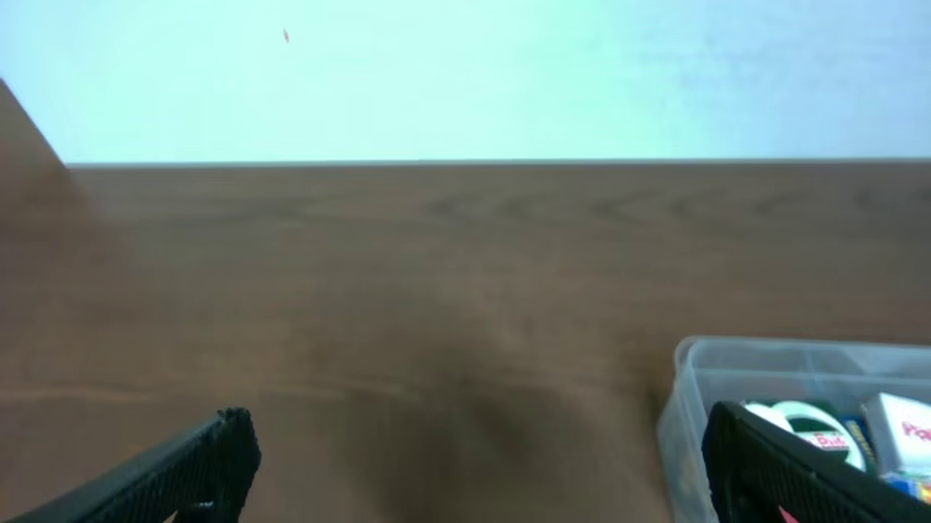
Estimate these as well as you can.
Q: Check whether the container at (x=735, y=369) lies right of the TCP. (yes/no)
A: Yes.
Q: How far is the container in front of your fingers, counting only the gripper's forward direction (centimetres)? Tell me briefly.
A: The container: 19.7 centimeters.
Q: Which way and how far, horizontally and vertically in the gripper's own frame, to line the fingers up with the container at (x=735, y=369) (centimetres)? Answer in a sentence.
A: Move the gripper 19.0 centimeters to the right and 14.4 centimeters down.
